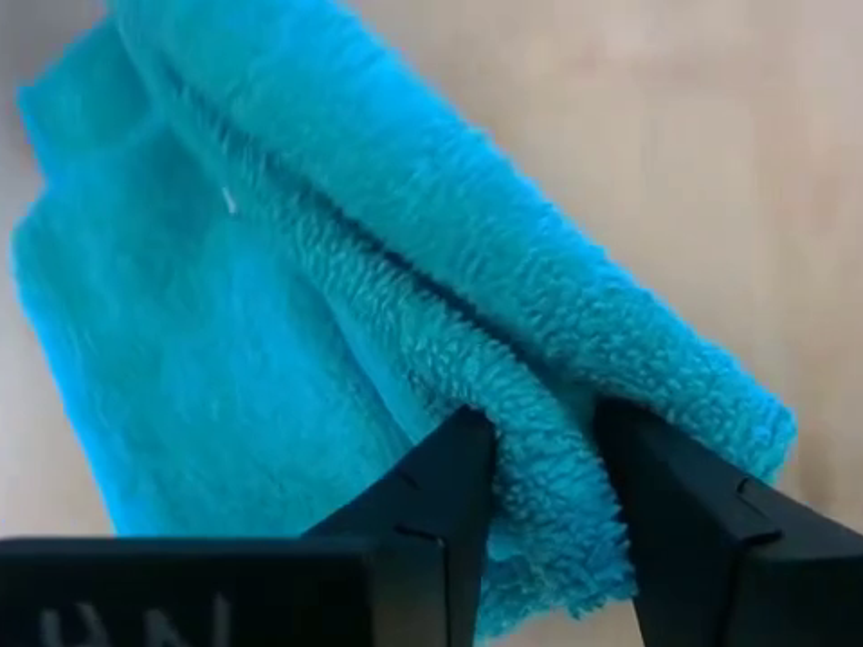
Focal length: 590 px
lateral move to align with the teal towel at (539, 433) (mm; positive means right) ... -4
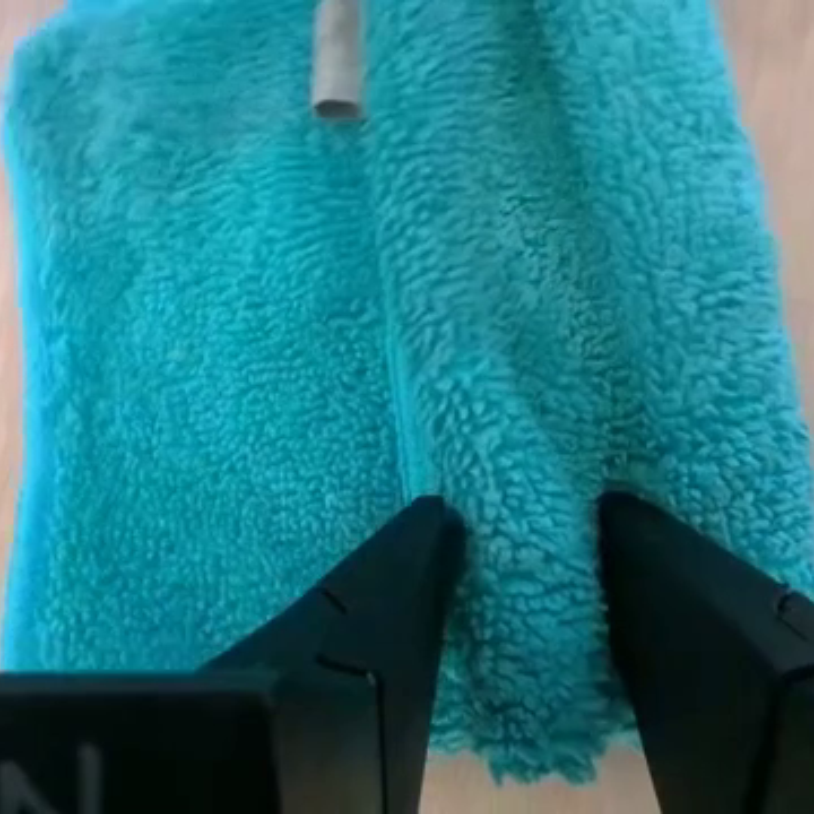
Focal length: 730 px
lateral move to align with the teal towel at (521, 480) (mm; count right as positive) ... -1
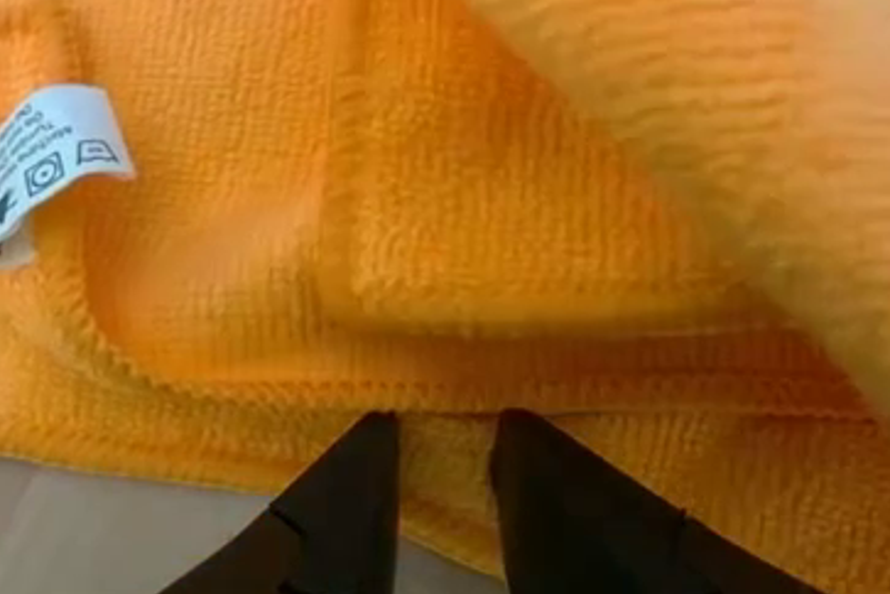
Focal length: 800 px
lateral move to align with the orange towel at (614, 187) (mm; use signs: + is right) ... 19
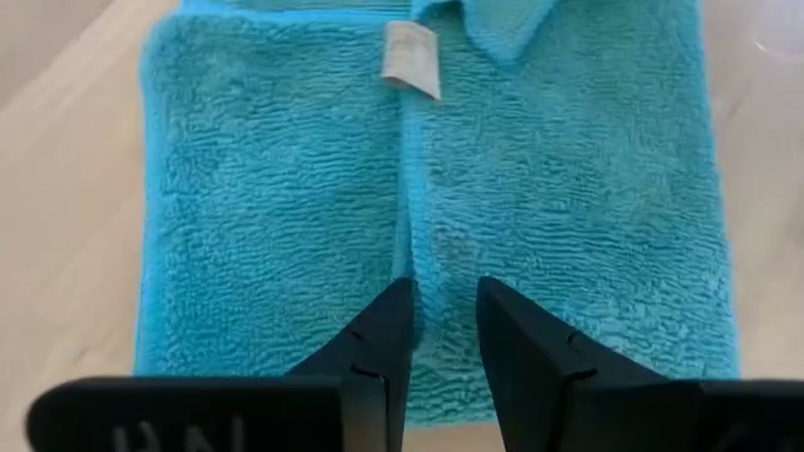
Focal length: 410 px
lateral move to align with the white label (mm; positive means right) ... -8
